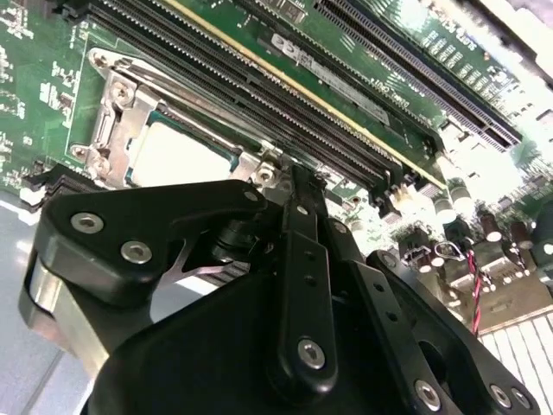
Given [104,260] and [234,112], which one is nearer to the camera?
[104,260]

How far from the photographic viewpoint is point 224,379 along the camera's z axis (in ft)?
0.195

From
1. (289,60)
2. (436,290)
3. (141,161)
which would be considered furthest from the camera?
(436,290)

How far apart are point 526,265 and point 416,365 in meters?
0.131

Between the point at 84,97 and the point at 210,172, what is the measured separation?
64 millimetres

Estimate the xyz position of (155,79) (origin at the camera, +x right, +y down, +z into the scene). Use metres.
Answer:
(-0.047, -0.050, 0.135)

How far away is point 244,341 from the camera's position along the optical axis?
68 millimetres

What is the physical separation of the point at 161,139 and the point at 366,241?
116 mm

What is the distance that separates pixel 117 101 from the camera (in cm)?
14.1

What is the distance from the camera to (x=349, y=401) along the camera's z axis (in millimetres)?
65

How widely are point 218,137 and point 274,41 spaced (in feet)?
0.179

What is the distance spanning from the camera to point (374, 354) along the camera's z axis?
0.240 feet

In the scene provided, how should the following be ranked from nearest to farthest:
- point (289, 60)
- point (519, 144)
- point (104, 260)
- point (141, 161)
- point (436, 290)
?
point (104, 260) → point (289, 60) → point (519, 144) → point (141, 161) → point (436, 290)

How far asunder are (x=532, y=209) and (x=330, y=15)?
5.07 inches

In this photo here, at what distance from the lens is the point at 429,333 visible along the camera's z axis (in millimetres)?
93

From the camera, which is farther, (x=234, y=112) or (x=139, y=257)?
(x=234, y=112)

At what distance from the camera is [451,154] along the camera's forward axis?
0.142 meters

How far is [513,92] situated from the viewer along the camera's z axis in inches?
4.77

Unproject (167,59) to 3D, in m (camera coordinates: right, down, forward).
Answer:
(-0.040, -0.055, 0.127)

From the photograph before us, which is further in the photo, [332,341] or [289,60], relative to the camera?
[289,60]

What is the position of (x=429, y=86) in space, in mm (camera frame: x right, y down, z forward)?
(52, -40, 114)

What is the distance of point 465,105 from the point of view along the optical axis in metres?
0.116

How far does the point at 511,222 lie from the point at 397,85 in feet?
0.306
